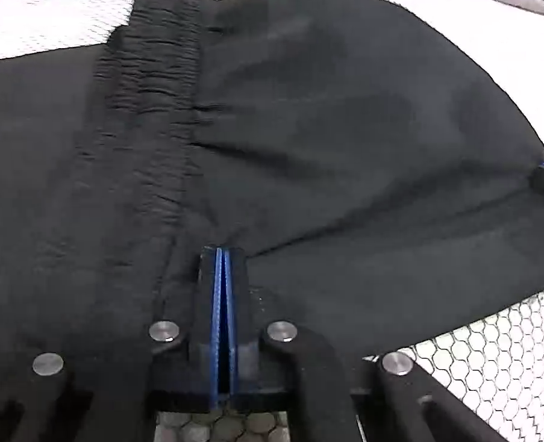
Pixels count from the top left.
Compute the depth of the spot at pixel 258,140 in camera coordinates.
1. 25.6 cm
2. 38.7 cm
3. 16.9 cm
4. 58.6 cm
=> 3
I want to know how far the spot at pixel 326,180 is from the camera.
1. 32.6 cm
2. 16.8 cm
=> 2
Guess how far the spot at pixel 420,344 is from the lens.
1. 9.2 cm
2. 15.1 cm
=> 2
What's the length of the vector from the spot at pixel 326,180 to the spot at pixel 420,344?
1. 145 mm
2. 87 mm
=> 2
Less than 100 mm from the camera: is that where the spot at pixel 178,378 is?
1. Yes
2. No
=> 1
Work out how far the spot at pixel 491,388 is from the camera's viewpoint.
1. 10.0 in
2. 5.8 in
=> 2
